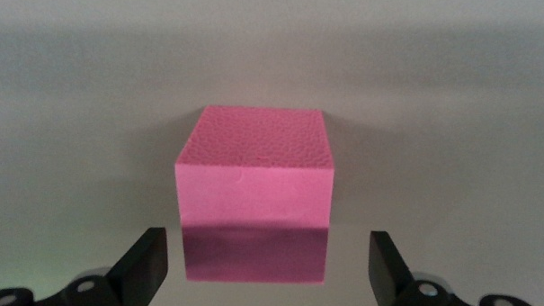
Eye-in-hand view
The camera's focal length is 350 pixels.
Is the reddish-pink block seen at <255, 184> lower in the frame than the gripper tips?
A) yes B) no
B) no
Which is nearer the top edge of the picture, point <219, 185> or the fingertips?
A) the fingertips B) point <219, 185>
B) point <219, 185>
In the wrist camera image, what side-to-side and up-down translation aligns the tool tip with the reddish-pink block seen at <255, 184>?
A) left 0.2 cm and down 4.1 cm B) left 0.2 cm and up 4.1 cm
B) left 0.2 cm and up 4.1 cm
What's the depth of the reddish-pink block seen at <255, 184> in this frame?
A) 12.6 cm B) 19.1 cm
A) 12.6 cm
